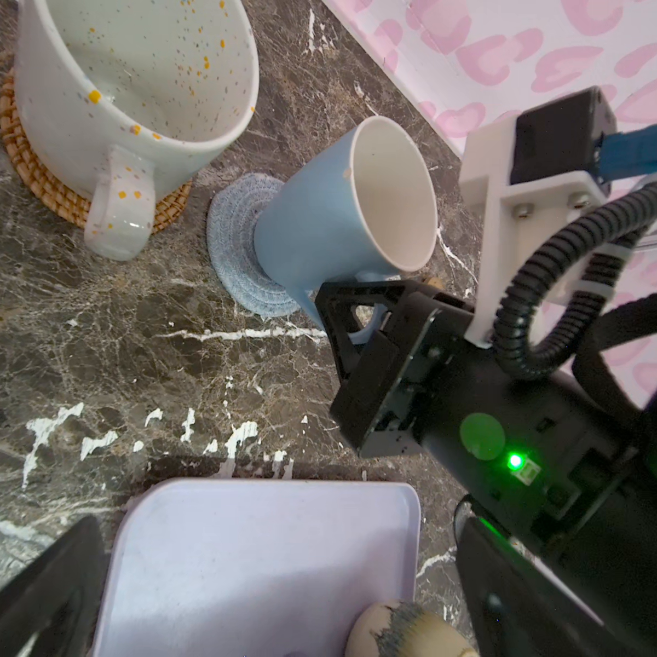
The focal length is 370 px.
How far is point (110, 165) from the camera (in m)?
0.139
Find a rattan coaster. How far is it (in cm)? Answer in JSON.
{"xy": [47, 188], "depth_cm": 19.8}
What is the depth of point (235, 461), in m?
0.266
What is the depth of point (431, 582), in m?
0.415
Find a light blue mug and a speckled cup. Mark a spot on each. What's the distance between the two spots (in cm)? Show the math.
Light blue mug: at (347, 224), depth ≈ 19.1 cm
Speckled cup: at (135, 76), depth ≈ 21.7 cm
Offset across the image ≈ 14.9 cm
Depth offset = 21.7 - 19.1 = 2.6 cm
Distance = √(offset across the image² + depth offset²) = √(14.9² + 2.6²) = 15.1 cm
